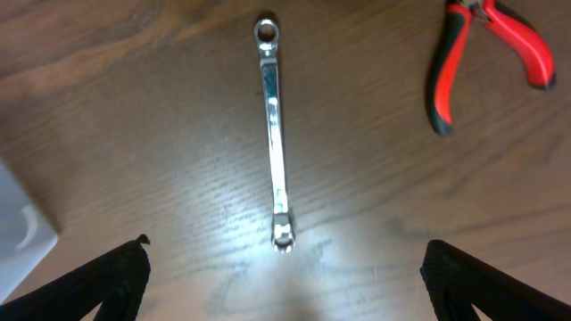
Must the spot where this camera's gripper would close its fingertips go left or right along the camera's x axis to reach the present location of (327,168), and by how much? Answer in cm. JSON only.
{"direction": "right", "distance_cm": 3.4}

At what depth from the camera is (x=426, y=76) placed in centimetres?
19.7

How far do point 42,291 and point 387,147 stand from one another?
20.2 cm

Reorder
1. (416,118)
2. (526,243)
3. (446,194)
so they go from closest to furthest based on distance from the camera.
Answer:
(416,118)
(446,194)
(526,243)

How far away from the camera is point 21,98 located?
0.188 meters

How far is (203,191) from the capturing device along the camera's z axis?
8.59 inches

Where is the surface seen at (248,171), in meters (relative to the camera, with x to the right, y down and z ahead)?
(-0.025, 0.009, 0.215)

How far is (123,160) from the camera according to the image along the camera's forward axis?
207mm

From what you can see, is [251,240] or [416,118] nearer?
[416,118]

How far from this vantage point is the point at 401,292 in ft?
0.864

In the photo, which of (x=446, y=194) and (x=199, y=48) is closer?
(x=199, y=48)

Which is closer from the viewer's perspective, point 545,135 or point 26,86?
point 26,86

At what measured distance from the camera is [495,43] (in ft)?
0.626

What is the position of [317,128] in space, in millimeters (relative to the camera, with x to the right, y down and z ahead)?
(24, -22, 206)

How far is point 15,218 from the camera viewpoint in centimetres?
21.5

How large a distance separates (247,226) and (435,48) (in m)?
0.186

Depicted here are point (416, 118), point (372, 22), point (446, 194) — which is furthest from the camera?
point (446, 194)

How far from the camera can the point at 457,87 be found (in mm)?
200

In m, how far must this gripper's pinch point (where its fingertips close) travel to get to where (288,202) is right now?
0.131

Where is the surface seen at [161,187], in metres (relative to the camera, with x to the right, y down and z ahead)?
(-0.090, 0.021, 0.216)

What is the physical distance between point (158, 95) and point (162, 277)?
154 millimetres

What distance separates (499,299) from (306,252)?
188 mm

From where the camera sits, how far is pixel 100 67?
0.184 meters

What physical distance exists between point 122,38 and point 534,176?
0.317m

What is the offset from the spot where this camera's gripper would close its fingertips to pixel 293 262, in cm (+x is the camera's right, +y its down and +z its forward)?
(1.0, 5.3, 15.1)

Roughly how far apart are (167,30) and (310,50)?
90 millimetres

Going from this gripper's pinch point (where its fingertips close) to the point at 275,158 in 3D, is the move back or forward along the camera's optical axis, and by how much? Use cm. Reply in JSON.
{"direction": "forward", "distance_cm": 11.4}
